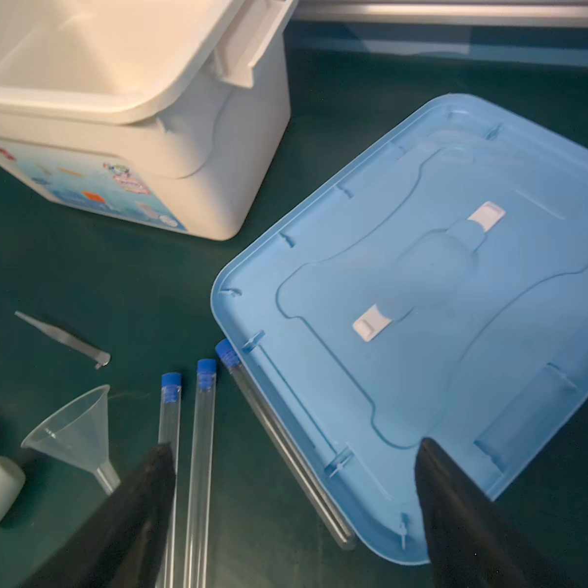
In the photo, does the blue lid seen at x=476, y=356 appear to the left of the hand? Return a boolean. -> False
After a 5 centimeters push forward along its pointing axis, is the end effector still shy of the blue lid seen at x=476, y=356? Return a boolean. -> True
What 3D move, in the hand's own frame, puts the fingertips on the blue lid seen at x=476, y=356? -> 14.1 centimeters to the right / 7.6 centimeters down / 12.6 centimeters forward
